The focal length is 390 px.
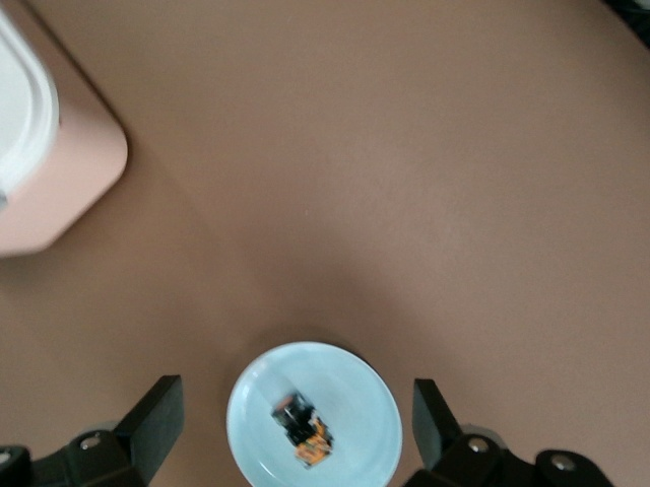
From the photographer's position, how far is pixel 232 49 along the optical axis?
0.431 metres

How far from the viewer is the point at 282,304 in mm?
428

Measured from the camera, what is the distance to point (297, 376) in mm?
422

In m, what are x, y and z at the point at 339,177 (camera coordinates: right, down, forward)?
(0.013, -0.072, 0.417)

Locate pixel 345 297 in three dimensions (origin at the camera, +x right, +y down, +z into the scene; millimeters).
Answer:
(19, 56, 418)

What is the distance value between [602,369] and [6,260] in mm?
677

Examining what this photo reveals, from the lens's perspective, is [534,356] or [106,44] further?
[106,44]

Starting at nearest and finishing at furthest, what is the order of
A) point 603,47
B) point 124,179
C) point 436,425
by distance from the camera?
point 436,425 → point 603,47 → point 124,179

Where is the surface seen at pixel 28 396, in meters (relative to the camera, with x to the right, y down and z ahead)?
(-0.363, 0.184, 0.473)

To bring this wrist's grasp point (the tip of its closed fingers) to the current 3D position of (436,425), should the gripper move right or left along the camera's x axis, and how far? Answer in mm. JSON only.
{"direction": "right", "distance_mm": 43}

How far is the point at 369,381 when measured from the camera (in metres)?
0.411

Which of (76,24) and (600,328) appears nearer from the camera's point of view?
(600,328)

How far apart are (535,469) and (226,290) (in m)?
0.375

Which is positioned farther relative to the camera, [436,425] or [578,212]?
[578,212]

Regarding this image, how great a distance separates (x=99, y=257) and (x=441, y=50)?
0.444m

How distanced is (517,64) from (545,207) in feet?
0.480

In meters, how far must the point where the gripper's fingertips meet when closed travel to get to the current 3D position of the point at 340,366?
0.262

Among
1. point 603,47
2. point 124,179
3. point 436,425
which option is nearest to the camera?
point 436,425

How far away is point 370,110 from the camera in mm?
411

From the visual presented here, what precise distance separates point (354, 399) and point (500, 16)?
1.376 ft

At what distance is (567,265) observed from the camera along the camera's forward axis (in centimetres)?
38.7

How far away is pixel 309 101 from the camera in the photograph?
420mm

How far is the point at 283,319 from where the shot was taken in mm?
428

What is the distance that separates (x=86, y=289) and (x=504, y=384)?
0.476 metres

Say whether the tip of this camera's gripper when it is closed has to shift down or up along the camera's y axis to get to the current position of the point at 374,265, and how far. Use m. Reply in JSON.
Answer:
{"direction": "up", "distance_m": 0.038}

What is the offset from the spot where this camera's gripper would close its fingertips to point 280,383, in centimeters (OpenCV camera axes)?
(-4.0, 9.0, 26.1)

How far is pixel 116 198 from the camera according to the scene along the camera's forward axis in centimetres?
45.3
